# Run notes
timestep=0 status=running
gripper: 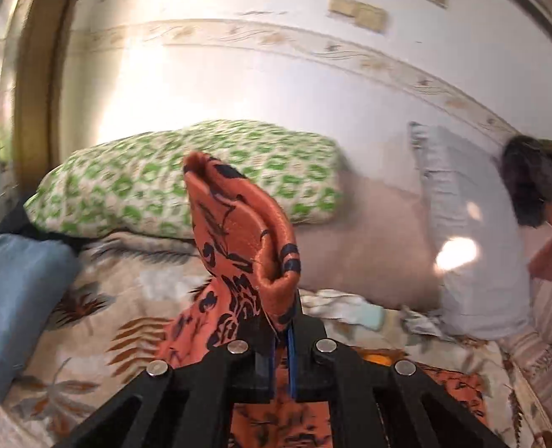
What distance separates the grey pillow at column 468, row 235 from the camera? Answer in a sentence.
From the lens, the grey pillow at column 468, row 235 is about 44.7 cm away.
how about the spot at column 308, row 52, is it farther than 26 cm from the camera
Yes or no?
Yes
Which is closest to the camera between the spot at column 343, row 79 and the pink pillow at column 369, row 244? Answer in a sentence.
Out of the spot at column 343, row 79 and the pink pillow at column 369, row 244, closest to the camera is the pink pillow at column 369, row 244.
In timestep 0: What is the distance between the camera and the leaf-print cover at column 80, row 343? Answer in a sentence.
As far as I can tell, the leaf-print cover at column 80, row 343 is 27.6 cm from the camera.
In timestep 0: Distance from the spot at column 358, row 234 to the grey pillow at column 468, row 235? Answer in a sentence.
The distance separating the grey pillow at column 468, row 235 and the spot at column 358, row 234 is roughly 26.2 cm.
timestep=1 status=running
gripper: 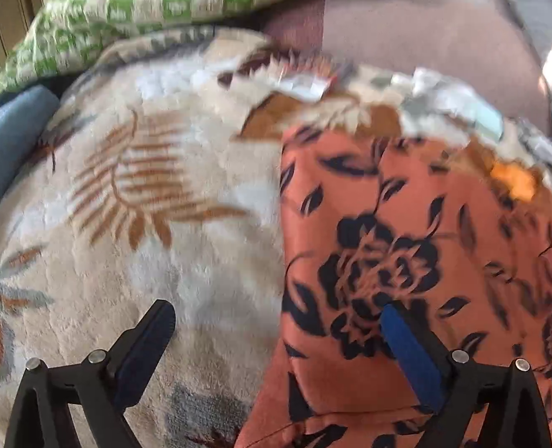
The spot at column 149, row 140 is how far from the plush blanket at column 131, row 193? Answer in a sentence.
distance from the plush blanket at column 131, row 193 to the spot at column 149, row 140 is roughly 6.1 cm
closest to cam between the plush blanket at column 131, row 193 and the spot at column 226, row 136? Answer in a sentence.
In the comparison between the plush blanket at column 131, row 193 and the spot at column 226, row 136, the closer to the camera is the plush blanket at column 131, row 193.
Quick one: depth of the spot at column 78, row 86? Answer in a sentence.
The range from the camera to the spot at column 78, row 86 is 24.2 cm.
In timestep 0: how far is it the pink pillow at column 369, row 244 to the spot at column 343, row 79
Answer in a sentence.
distance from the pink pillow at column 369, row 244 to the spot at column 343, row 79 is roughly 47.9 cm
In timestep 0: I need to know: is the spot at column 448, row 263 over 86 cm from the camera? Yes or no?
No
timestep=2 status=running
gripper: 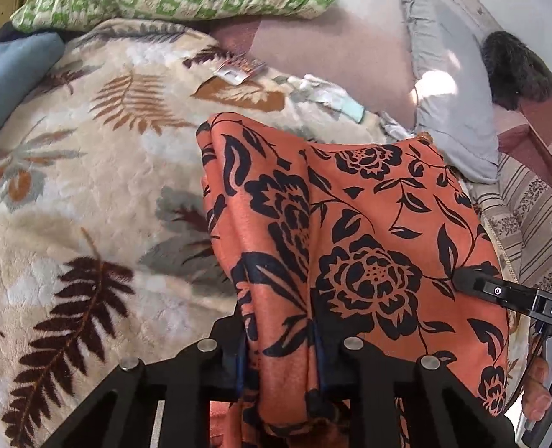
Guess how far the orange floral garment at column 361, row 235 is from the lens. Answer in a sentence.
As far as I can tell, the orange floral garment at column 361, row 235 is 16.0 cm from the camera.
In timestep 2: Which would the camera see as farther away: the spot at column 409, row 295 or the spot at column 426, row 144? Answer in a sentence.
Between the spot at column 409, row 295 and the spot at column 426, row 144, the more distant from the lens is the spot at column 426, row 144.
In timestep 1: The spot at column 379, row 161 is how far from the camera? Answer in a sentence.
The distance between the lens and the spot at column 379, row 161 is 15.3 cm.
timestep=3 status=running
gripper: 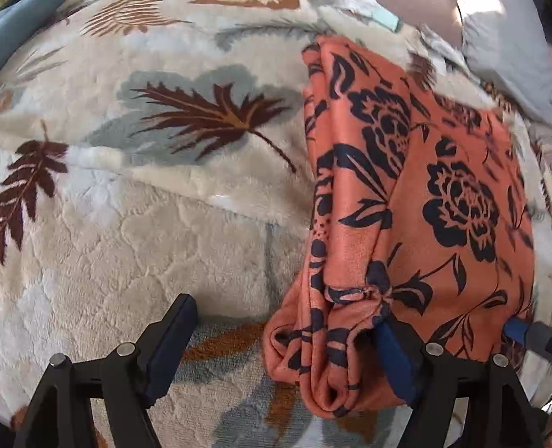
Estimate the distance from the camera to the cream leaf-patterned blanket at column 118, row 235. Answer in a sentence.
The range from the camera to the cream leaf-patterned blanket at column 118, row 235 is 11.8 cm.
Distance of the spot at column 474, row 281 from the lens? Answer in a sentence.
As far as I can tell, the spot at column 474, row 281 is 11.0 cm from the camera.
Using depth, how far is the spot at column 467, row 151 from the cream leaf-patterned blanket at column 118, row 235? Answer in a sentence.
The spot at column 467, row 151 and the cream leaf-patterned blanket at column 118, row 235 sit about 24.0 cm from each other.
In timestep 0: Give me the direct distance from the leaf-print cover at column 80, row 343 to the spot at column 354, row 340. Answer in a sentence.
The Euclidean distance from the leaf-print cover at column 80, row 343 to the spot at column 354, row 340 measures 47.8 cm.
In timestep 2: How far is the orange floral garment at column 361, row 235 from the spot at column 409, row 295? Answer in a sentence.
A string stretched from the orange floral garment at column 361, row 235 to the spot at column 409, row 295 would measure 5.0 cm.
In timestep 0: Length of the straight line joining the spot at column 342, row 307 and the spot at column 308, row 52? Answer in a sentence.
The actual distance between the spot at column 342, row 307 and the spot at column 308, row 52 is close to 68.1 cm.
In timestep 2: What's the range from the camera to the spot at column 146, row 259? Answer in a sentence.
The estimated depth of the spot at column 146, row 259 from the camera is 18.8 cm.
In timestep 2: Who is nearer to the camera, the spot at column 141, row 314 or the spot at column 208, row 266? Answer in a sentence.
For the spot at column 141, row 314 versus the spot at column 208, row 266, closer to the camera is the spot at column 141, row 314.
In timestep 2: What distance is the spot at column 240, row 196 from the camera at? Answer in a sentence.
From the lens, the spot at column 240, row 196 is about 10.8 cm away.
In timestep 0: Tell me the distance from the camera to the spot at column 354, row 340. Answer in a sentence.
As far as I can tell, the spot at column 354, row 340 is 43.6 cm from the camera.
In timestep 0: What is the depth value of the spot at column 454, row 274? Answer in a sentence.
The spot at column 454, row 274 sits 45.2 cm from the camera.
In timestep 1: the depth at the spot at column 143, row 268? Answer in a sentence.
Looking through the camera, the spot at column 143, row 268 is about 13.5 cm away.
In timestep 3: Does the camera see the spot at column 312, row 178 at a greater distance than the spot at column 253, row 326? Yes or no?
Yes
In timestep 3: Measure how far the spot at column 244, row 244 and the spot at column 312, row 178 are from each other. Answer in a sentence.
The segment joining the spot at column 244, row 244 and the spot at column 312, row 178 has a length of 6.2 cm.
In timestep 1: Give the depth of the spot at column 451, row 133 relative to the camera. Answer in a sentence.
As far as I can tell, the spot at column 451, row 133 is 22.8 cm from the camera.
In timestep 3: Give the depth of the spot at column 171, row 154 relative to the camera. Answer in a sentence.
The depth at the spot at column 171, row 154 is 14.4 cm.
